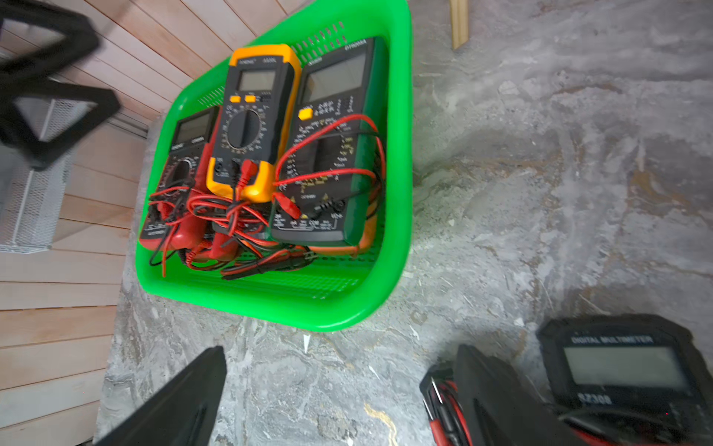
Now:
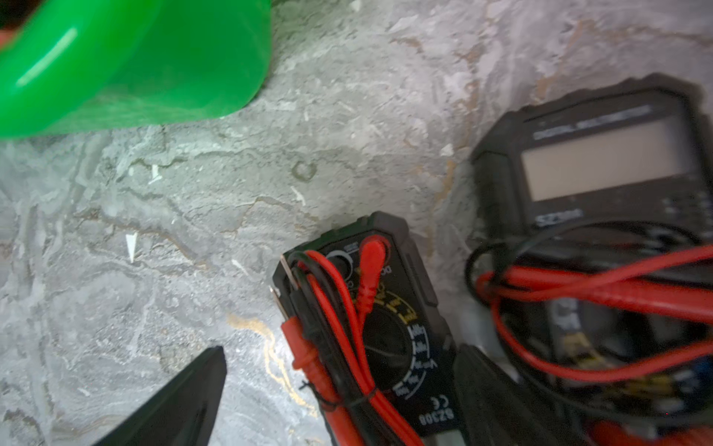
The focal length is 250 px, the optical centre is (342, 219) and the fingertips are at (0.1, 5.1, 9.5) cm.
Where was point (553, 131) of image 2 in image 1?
[585, 339]
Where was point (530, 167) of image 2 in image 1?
[571, 359]
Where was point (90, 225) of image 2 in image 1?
[283, 325]
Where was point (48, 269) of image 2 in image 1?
[255, 346]
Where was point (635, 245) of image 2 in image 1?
[652, 431]
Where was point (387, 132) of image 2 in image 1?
[474, 302]
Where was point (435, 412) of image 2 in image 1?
out of view
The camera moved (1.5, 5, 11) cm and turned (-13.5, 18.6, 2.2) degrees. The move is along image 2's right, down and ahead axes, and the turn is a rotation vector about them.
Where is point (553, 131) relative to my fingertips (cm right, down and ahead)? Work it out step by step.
Same point in image 1: (585, 339)
Lens distortion: small, but non-square pixels can throw off triangulation
Estimated depth ≈ 8.8 cm
Right of the camera ≈ 7.5 cm
Down from the camera ≈ -2.9 cm
From the fingertips = (right, down, depth) − fingertips = (7.5, -2.9, 8.8) − (0.1, 5.1, 9.5) = (7.4, -8.0, -0.7) cm
Between the fingers? no
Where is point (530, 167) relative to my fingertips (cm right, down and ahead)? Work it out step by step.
Same point in image 1: (571, 359)
Lens distortion: small, but non-square pixels can throw off triangulation
Estimated depth ≈ 8.8 cm
Right of the camera = (x − centre x) × depth / focal length = (530 − 342) × 8.8 / 250 = 6.6 cm
Down from the camera = (y − centre y) × depth / focal length = (167 − 219) × 8.8 / 250 = -1.8 cm
From the fingertips = (right, down, depth) − fingertips = (6.6, -1.8, 8.8) − (0.1, 5.1, 9.5) = (6.5, -6.9, -0.7) cm
Between the fingers? no
